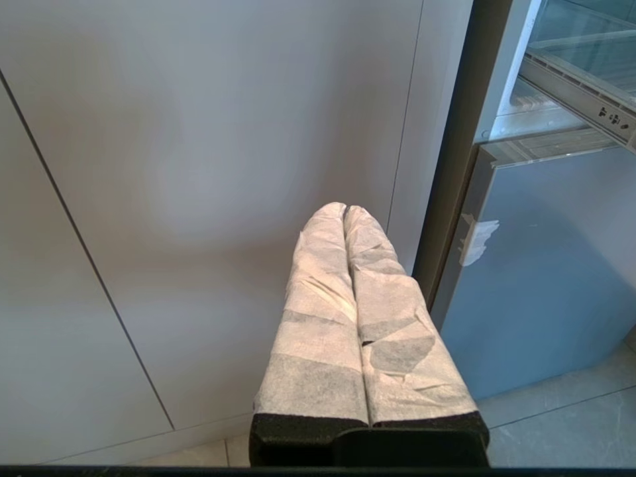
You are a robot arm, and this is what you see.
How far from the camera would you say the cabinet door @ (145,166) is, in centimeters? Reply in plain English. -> The picture puts the cabinet door @ (145,166) at a depth of 51.5 centimeters.
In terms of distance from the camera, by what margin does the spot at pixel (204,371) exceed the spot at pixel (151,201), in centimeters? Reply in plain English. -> The difference in camera distance, the spot at pixel (204,371) minus the spot at pixel (151,201), is 29.6 centimeters.
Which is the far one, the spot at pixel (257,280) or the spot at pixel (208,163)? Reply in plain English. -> Depth comparison of the spot at pixel (257,280) and the spot at pixel (208,163): the farther is the spot at pixel (257,280).
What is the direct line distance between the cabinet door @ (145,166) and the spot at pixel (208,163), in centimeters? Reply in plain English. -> The spot at pixel (208,163) lies at a distance from the cabinet door @ (145,166) of about 7.5 centimeters.
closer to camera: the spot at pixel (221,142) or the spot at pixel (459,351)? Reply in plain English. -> Comparing the spot at pixel (221,142) with the spot at pixel (459,351), the nearer to the camera is the spot at pixel (221,142).
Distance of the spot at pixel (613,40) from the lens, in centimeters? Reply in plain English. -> As far as I can tell, the spot at pixel (613,40) is 65.4 centimeters from the camera.
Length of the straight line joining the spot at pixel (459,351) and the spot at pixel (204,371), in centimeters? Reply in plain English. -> As the crow flies, the spot at pixel (459,351) to the spot at pixel (204,371) is 53.3 centimeters.
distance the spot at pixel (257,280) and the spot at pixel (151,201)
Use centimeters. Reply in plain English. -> In the real scene, the spot at pixel (257,280) and the spot at pixel (151,201) are separated by 23.0 centimeters, point to point.
